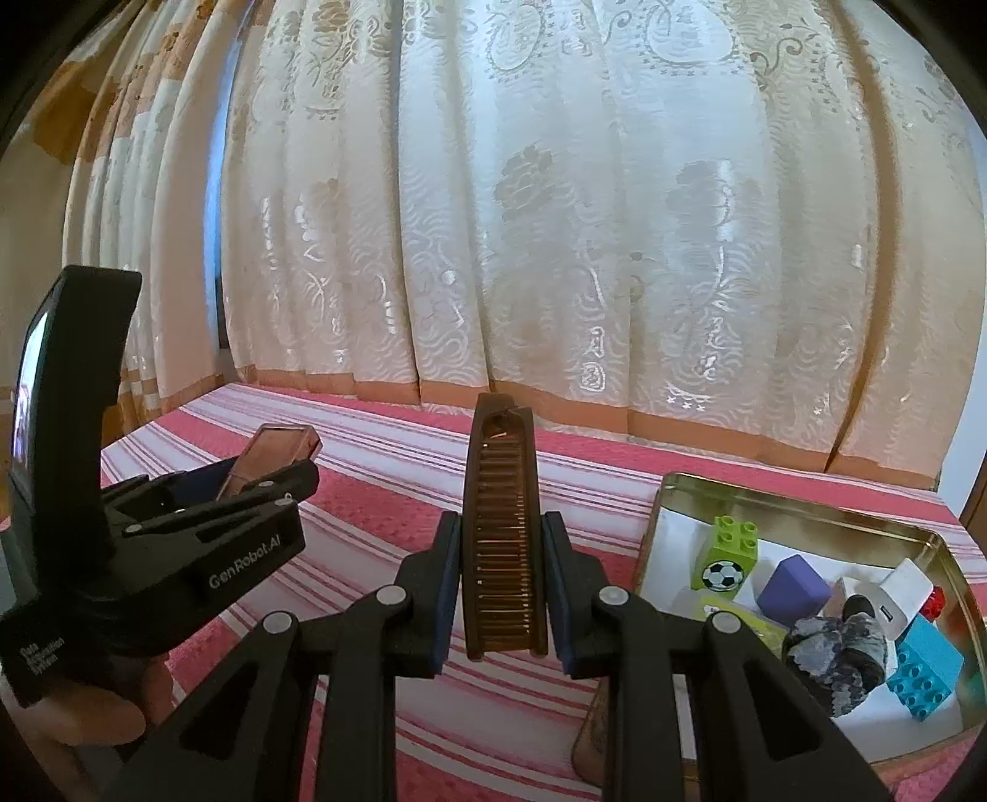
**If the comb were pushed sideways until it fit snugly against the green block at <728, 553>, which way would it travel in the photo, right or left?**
right

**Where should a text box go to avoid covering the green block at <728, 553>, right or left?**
left

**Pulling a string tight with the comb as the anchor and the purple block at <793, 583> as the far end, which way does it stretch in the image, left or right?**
right

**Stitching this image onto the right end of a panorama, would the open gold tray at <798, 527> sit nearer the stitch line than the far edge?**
no

